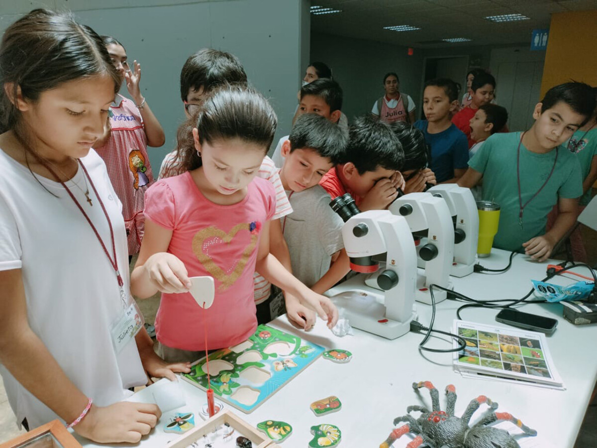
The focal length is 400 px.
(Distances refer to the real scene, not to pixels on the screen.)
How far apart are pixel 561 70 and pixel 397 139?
18.8ft

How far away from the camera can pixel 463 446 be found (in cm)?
81

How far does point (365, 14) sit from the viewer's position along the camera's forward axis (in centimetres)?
669

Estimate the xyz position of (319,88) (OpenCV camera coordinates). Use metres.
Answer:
(0.13, -0.86, 2.55)

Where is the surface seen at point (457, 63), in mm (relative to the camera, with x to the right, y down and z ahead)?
(4397, -4424, 11133)

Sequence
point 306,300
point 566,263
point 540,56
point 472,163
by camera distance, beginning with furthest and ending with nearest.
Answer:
point 540,56
point 472,163
point 566,263
point 306,300

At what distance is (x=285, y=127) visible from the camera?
4848 millimetres

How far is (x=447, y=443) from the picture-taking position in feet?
2.69

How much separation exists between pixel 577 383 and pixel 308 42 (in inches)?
175

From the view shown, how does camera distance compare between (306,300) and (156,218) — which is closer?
(156,218)

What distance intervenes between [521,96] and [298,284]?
33.9ft

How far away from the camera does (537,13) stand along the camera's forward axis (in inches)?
246

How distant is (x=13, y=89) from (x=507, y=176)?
2.18 meters

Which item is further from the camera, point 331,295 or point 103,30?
point 103,30

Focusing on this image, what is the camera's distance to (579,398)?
1029mm

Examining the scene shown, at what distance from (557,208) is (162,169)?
2.11 metres

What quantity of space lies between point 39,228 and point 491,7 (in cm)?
705

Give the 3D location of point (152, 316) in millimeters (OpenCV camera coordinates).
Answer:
(-1050, 663, 2902)

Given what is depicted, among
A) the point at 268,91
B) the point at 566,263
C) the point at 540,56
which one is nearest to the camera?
the point at 566,263

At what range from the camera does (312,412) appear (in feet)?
3.09

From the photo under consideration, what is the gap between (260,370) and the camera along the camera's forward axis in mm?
1075

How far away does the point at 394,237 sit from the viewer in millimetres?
1250

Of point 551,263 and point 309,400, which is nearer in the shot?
point 309,400
